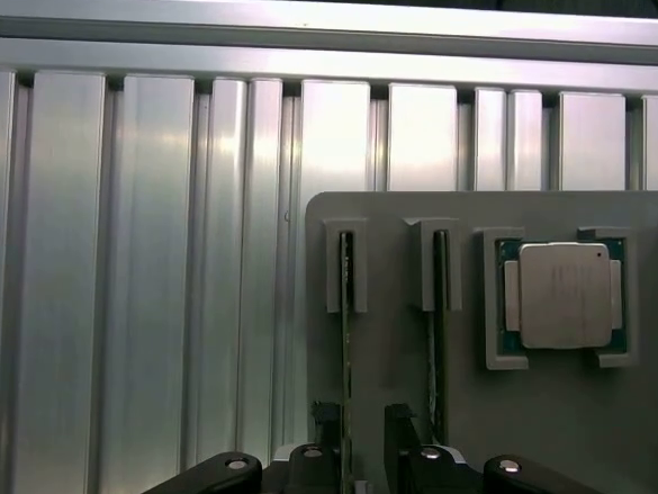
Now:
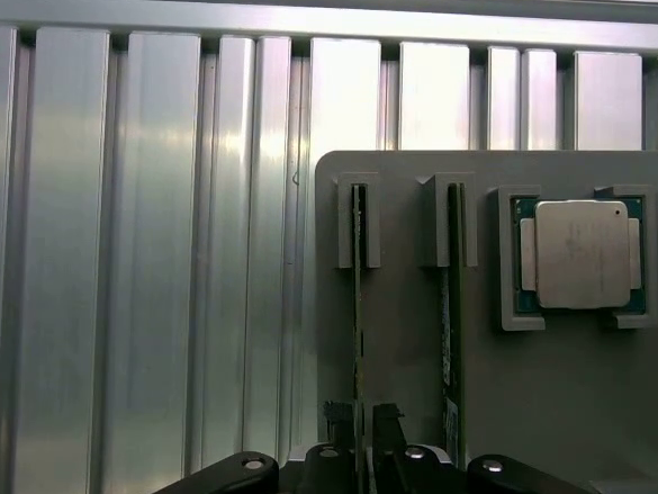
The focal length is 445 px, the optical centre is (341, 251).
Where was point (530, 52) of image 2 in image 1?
[516, 93]
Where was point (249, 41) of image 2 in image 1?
[241, 82]
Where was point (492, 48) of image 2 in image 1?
[478, 90]
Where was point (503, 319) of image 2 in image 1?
[487, 358]
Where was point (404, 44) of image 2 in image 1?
[393, 85]
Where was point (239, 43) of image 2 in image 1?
[231, 84]
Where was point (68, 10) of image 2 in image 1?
[65, 54]
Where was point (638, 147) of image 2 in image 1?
[621, 185]
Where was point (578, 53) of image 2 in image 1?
[563, 94]
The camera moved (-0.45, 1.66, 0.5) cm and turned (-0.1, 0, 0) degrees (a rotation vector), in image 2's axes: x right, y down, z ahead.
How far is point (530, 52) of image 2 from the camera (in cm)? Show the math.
In image 1: (516, 93)
Lens distortion: small
Without the rotation = (516, 93) rotated by (0.1, 0, 0) degrees = (516, 92)
Parallax in y = 92 - 52 = 40 px
Pixels from centre = 92 - 251 = -159 px
Depth = (focal length · move down - pixels from centre · move ahead) / parallax = (445 · 1.66 - (-159) · 0.5) / 40 = (738.7 - (-79.5)) / 40 = 818.2 / 40 = 20.5 cm
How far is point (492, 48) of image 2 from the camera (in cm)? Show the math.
In image 1: (478, 90)
Lens distortion: small
Without the rotation = (478, 90) rotated by (0.1, 0, 0) degrees = (478, 89)
Parallax in y = 89 - 48 = 41 px
Pixels from centre = 89 - 251 = -162 px
Depth = (focal length · move down - pixels from centre · move ahead) / parallax = (445 · 1.66 - (-162) · 0.5) / 41 = (738.7 - (-81)) / 41 = 819.7 / 41 = 20.0 cm
